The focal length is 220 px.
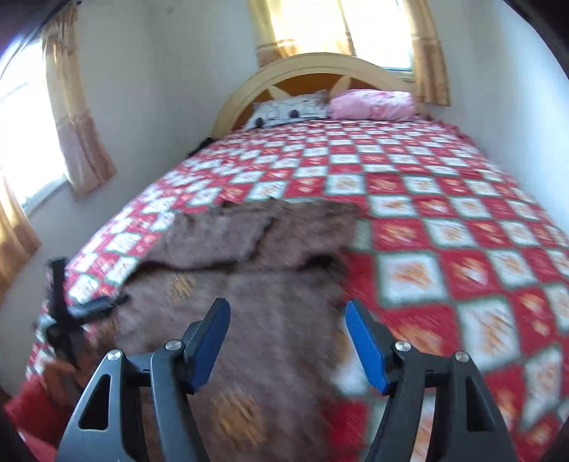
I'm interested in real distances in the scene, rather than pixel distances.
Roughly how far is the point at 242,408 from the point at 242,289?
15.6cm

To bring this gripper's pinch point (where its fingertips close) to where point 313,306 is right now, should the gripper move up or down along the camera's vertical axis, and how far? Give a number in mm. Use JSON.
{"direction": "down", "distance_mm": 31}

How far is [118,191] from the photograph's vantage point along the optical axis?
132.8 cm

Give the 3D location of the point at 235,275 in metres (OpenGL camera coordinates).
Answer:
(-0.077, -0.045, -0.312)

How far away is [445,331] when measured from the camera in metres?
0.172

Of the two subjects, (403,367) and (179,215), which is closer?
(403,367)

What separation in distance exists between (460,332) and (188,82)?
2426 mm

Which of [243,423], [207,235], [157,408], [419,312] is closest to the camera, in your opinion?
[157,408]

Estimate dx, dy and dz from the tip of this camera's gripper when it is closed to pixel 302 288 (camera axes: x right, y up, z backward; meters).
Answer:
(0.015, -0.015, -0.128)

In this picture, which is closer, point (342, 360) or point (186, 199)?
point (342, 360)

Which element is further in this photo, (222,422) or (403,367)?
(222,422)

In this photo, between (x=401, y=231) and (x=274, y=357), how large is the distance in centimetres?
26.5

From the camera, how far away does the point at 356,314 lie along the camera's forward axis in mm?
101

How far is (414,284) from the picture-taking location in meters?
0.230

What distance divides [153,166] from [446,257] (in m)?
2.165

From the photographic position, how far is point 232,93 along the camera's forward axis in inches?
61.73

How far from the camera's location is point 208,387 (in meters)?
0.183

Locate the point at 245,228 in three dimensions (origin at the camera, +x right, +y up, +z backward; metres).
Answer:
(-0.077, 0.030, -0.391)

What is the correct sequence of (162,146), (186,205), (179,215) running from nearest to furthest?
(179,215), (186,205), (162,146)

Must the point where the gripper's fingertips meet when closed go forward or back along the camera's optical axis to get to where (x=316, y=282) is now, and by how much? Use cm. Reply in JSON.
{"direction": "forward", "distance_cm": 12.8}

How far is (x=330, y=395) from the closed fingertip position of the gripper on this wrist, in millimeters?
105

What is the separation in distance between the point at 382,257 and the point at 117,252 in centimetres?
61.7

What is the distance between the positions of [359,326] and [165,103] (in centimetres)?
253.0

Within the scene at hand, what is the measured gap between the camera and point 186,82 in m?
1.517

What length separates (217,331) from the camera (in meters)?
0.091

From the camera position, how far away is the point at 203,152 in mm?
1168

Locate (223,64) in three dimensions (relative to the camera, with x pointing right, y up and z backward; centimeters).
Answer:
(-57.9, 160.5, -138.8)
